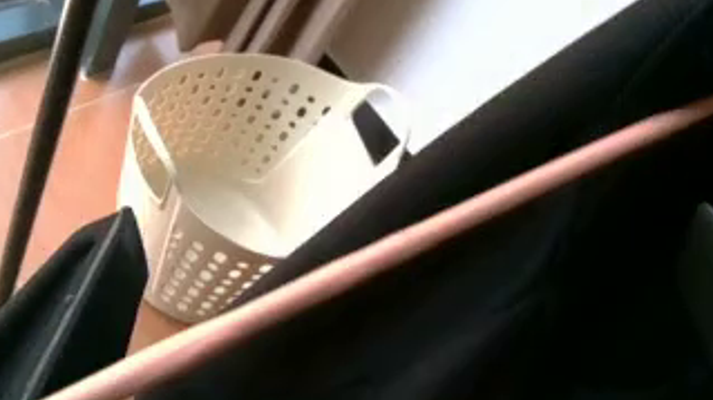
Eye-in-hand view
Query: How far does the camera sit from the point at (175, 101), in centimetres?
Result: It's roughly 116.3 cm from the lens.
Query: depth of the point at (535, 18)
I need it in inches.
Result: About 52.4 in.
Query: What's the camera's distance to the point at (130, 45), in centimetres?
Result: 154.2 cm, roughly.
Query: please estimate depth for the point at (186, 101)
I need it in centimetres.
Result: Around 119.2 cm.
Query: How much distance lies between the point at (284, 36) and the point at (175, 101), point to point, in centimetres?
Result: That's roughly 36.5 cm.
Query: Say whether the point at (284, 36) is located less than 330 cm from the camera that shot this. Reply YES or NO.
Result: YES
